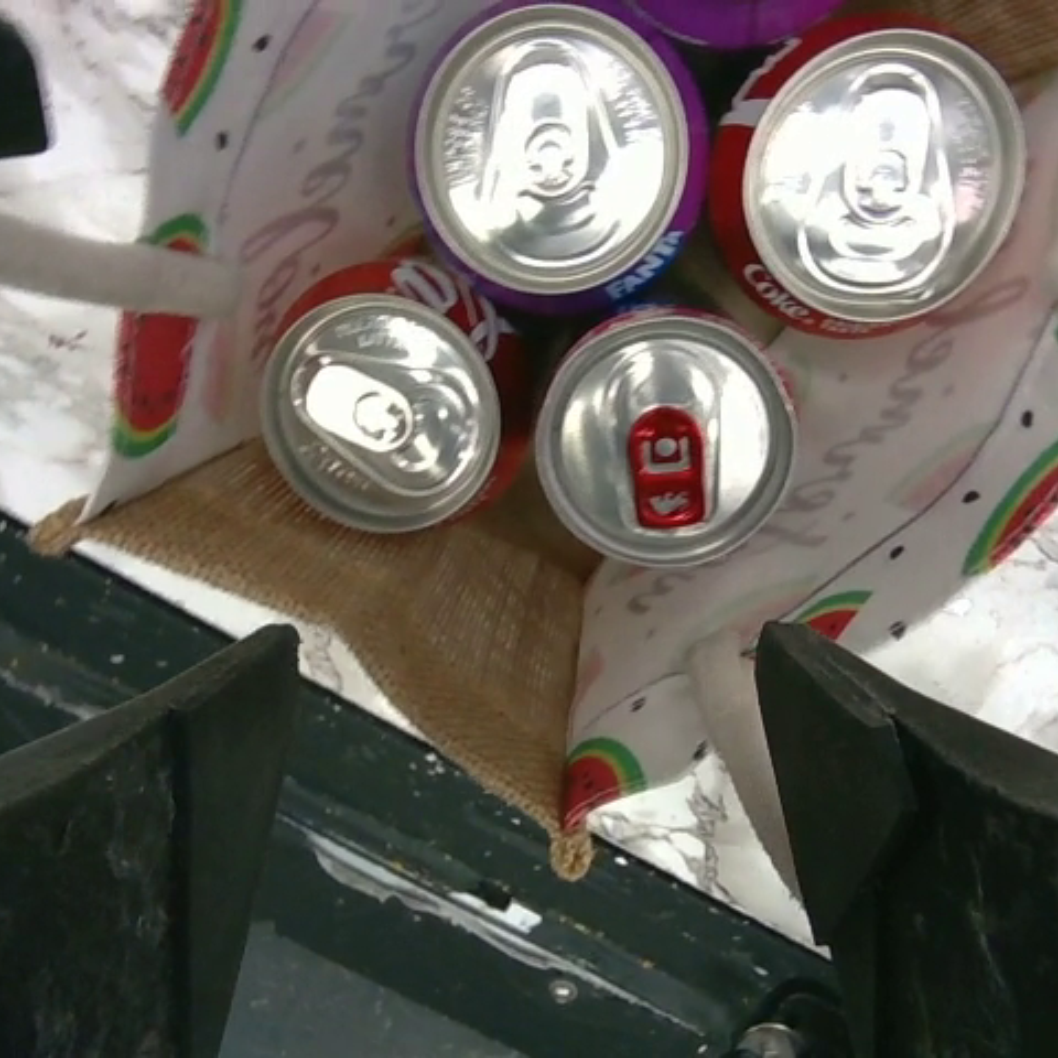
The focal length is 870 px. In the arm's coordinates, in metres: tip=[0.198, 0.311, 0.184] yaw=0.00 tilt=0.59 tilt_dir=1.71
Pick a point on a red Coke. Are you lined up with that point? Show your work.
Red Coke: at (878, 164)
Going straight down, the gripper lands at: (586, 447)
Error right in the picture ~ 0.064 m
Error up in the picture ~ 0.080 m
Picture right, in the arm's axes = (cos(yaw), sin(yaw)) = (cos(0.00), sin(0.00)) = (1.000, 0.000)
Picture up, in the arm's axes = (-sin(yaw), cos(yaw)) = (0.000, 1.000)
Move = error right * picture right + error up * picture up = 0.064 * (1.000, 0.000) + 0.080 * (0.000, 1.000) = (0.064, 0.080) m
New position = tip + move = (0.198, 0.311) + (0.064, 0.080) = (0.262, 0.391) m
Length of the move = sqrt(0.064**2 + 0.080**2) = 0.102 m
Lined up (within 0.02 m)? 0.102 >= 0.02, so no
